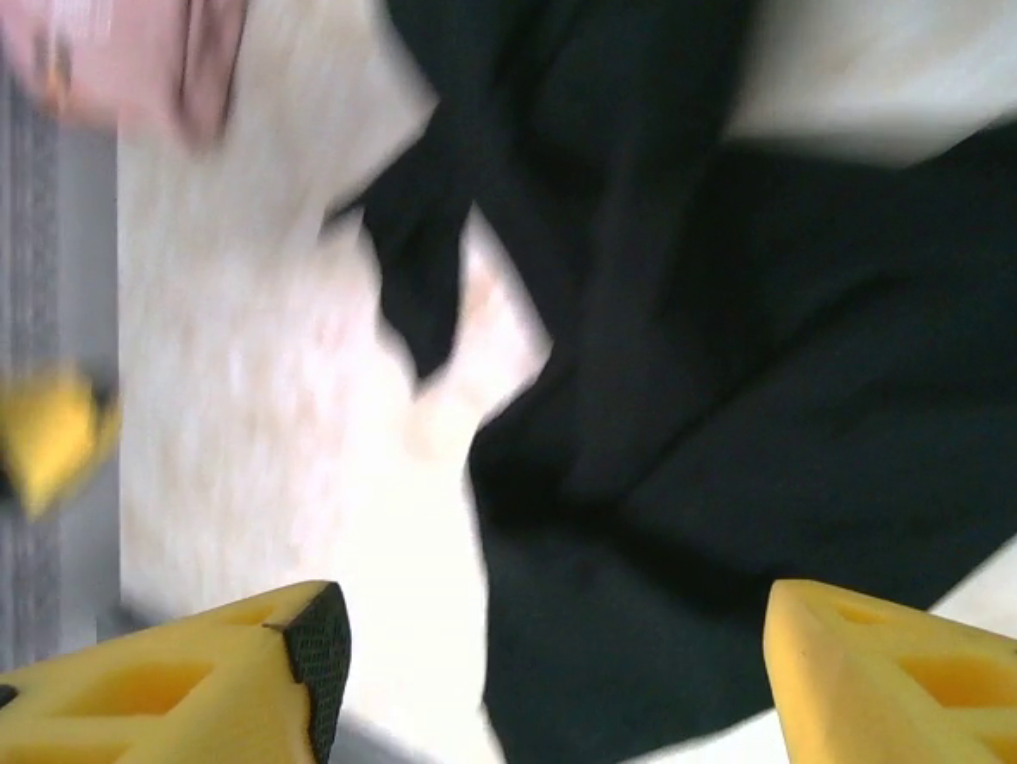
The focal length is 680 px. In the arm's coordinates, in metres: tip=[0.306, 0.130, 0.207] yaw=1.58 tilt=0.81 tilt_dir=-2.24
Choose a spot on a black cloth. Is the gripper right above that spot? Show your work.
Black cloth: pixel (824, 371)
Spot straight below the gripper: (887, 463)
Gap right in the picture ≈ -0.020 m
Gap up in the picture ≈ 0.033 m
Picture right, in the arm's axes = (cos(yaw), sin(yaw)) = (cos(1.58), sin(1.58)) = (-0.009, 1.000)
Picture up, in the arm's axes = (-sin(yaw), cos(yaw)) = (-1.000, -0.009)
Move = gap right · picture right + gap up · picture up = -0.020 · (-0.009, 1.000) + 0.033 · (-1.000, -0.009) = (-0.033, -0.020) m
New position = tip + move = (0.306, 0.130) + (-0.033, -0.020) = (0.273, 0.110) m
Distance to move = √((-0.033)² + (-0.020)²) = 0.039 m
Lined up (within 0.02 m)? 0.039 ≥ 0.02, so no
